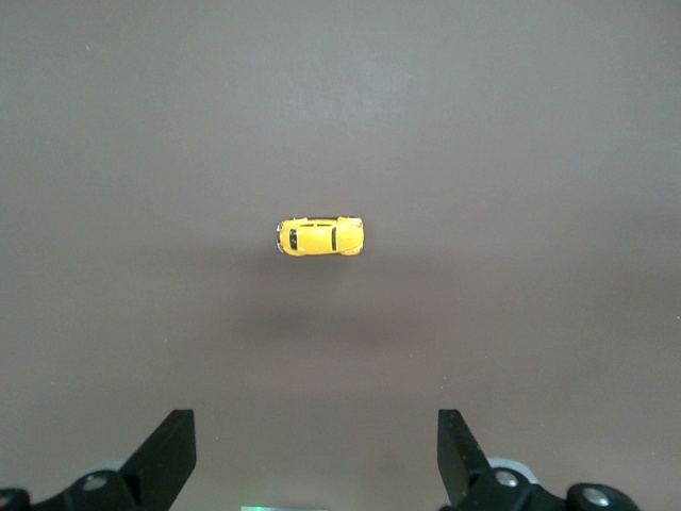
Is the yellow beetle car less than 70 cm from the gripper's fingertips? Reply YES or NO.
YES
